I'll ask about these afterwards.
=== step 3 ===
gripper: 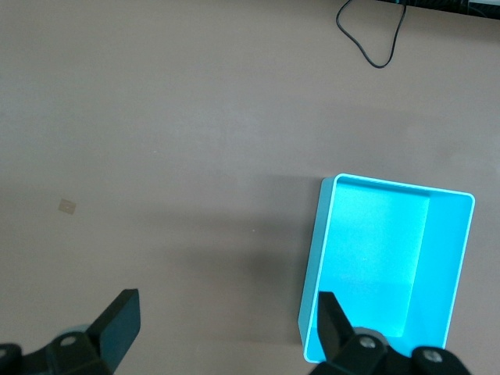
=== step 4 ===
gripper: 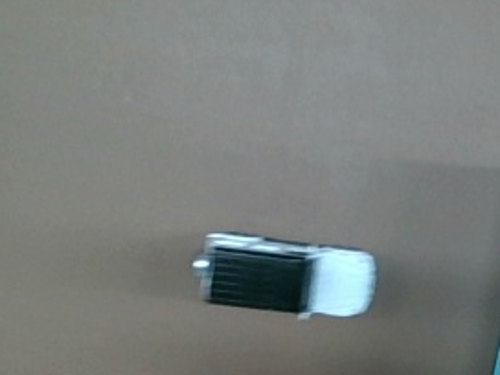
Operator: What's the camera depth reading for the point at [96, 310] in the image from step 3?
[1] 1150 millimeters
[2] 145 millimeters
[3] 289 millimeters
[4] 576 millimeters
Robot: [4]
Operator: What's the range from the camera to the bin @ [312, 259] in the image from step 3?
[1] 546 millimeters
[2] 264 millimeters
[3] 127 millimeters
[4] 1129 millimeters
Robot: [1]
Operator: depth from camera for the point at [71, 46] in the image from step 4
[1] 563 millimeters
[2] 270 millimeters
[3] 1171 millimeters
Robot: [1]
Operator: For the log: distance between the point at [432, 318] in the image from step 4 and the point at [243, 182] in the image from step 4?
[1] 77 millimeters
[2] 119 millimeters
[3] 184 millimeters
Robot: [3]
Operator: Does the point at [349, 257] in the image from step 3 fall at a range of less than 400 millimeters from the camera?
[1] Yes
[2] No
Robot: [2]
